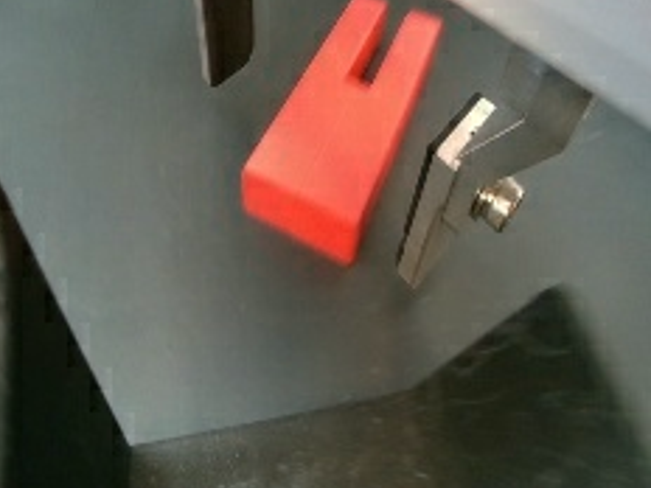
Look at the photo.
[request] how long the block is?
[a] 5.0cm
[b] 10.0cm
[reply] b
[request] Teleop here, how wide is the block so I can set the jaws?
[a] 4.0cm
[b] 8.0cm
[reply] a
